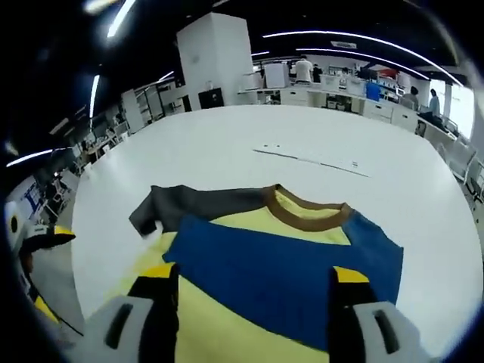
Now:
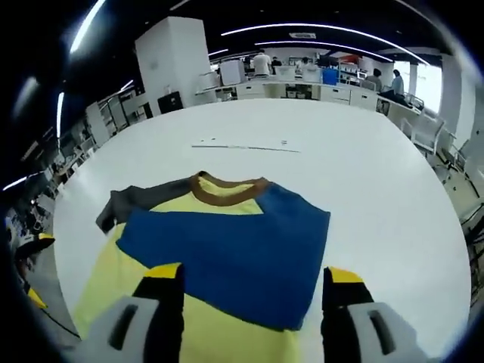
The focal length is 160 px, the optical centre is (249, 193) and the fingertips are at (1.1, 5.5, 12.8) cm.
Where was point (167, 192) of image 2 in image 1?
[233, 202]
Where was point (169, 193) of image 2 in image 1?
[237, 204]
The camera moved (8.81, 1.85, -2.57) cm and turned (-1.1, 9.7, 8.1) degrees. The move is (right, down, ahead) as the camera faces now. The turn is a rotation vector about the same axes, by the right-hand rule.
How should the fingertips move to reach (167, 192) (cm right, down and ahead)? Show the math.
Match in image 1: (233, 202)
Lens distortion: too large to triangulate
Estimated depth ≈ 27.9 cm
Right of the camera ≈ -15.9 cm
Down from the camera ≈ -0.3 cm
Offset = (right, down, depth) - fingertips = (-15.9, -0.3, 27.9) - (1.1, 5.5, 12.8) = (-17.0, -5.8, 15.1) cm
Is that point where the fingertips would close? no
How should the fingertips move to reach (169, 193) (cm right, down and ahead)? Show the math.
Match in image 1: (237, 204)
Lens distortion: too large to triangulate
Estimated depth ≈ 27.5 cm
Right of the camera ≈ -15.2 cm
Down from the camera ≈ 0.0 cm
Offset = (right, down, depth) - fingertips = (-15.2, 0.0, 27.5) - (1.1, 5.5, 12.8) = (-16.3, -5.5, 14.7) cm
Is that point where the fingertips would close? no
